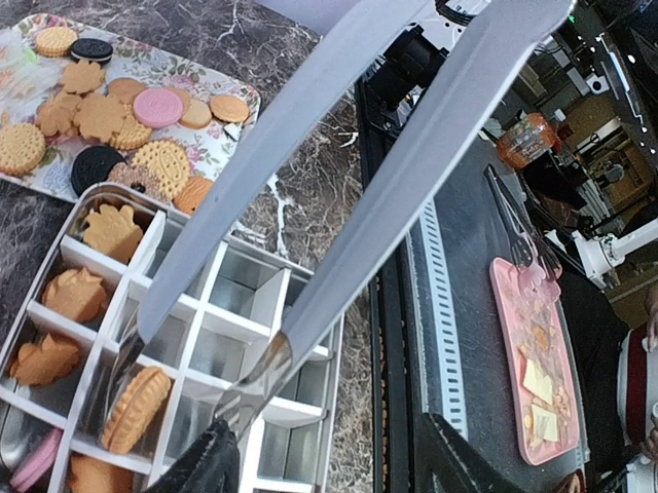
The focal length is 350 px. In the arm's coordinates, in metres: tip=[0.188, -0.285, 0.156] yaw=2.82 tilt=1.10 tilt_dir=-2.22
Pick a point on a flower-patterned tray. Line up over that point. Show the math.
Flower-patterned tray: at (209, 146)
Spot straight below the gripper: (205, 440)
Error right in the image ≈ -0.037 m
Error up in the image ≈ 0.242 m
Image right, in the arm's axes = (cos(yaw), sin(yaw)) = (cos(2.82), sin(2.82)) = (-0.949, 0.316)
Image up, in the arm's axes = (-sin(yaw), cos(yaw)) = (-0.316, -0.949)
Move = error right × image right + error up × image up = -0.037 × (-0.949, 0.316) + 0.242 × (-0.316, -0.949) = (-0.041, -0.241) m
Goal = tip + move = (0.188, -0.285) + (-0.041, -0.241) = (0.147, -0.526) m
Length of the move = √((-0.041)² + (-0.241)²) = 0.244 m
Lined up to begin with (within 0.02 m)? 0.244 ≥ 0.02, so no
